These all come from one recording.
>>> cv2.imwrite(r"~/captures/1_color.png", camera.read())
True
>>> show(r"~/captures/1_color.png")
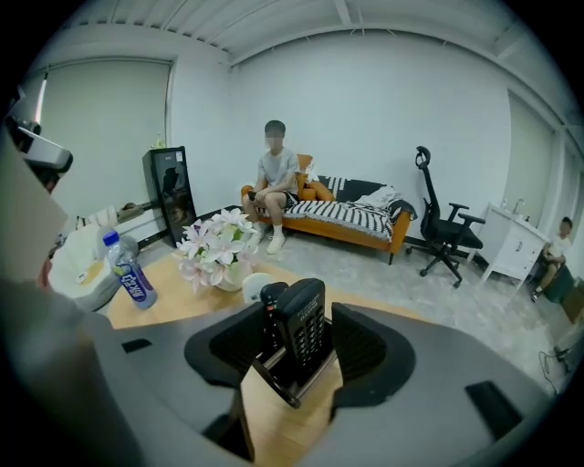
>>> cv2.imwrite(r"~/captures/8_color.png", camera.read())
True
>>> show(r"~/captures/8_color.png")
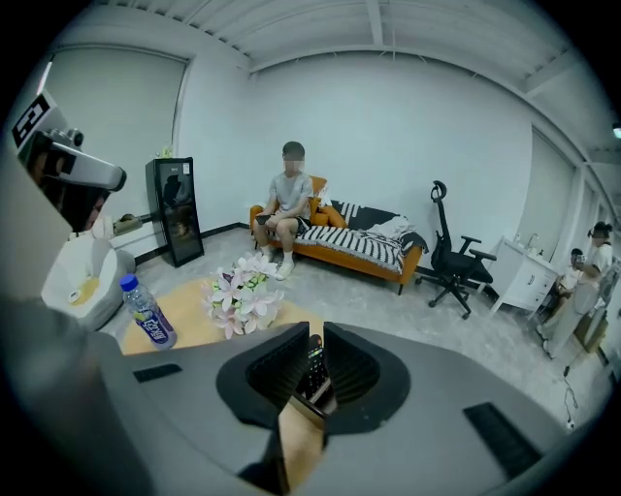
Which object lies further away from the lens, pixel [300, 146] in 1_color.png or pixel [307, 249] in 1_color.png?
pixel [300, 146] in 1_color.png
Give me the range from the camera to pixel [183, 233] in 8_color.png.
1.19 m
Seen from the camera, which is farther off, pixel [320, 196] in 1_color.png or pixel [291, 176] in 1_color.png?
pixel [320, 196] in 1_color.png
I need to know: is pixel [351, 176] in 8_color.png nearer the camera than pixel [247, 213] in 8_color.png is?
yes
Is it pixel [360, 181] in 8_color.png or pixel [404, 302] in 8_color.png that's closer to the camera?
pixel [404, 302] in 8_color.png
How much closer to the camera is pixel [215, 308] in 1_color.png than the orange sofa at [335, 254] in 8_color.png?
0.98 m
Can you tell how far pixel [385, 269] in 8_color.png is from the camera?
1.12 m
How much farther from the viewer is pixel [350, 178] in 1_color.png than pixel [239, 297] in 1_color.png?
1.19 m
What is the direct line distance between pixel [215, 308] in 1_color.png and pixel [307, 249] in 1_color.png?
1.11 m
